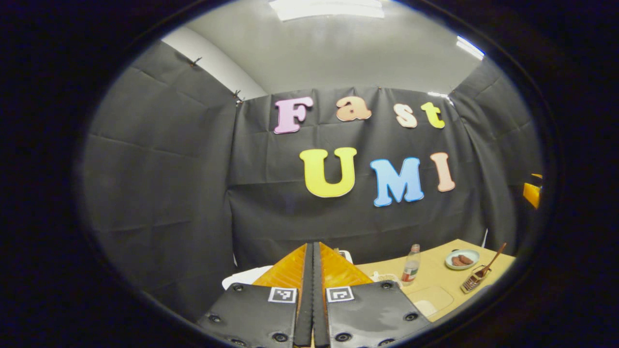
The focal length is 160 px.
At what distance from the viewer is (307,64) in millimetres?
2180

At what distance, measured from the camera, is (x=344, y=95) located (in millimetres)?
1053

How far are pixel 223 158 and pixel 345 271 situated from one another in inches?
43.99

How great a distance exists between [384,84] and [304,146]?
2.650 meters

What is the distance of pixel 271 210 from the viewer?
90.0cm

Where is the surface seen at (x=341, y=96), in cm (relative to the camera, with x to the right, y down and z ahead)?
(23.5, -71.4, 105.5)

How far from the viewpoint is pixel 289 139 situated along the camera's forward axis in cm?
102.0

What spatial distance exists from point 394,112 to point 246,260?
1.587 m

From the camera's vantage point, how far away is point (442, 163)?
787 millimetres

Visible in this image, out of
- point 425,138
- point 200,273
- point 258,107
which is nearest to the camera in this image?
point 200,273

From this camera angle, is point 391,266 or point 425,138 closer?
point 391,266

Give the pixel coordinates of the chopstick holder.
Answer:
(473,281)

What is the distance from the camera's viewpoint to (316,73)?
242.3cm

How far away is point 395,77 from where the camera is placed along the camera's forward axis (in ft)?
6.482

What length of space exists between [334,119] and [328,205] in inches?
26.10

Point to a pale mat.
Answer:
(430, 299)

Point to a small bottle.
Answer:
(411, 265)

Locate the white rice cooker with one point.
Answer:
(245, 277)

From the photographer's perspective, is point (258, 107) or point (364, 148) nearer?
point (364, 148)

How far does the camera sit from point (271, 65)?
2.302m

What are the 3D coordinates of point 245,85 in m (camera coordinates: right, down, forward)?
(-1.390, -2.157, 2.511)
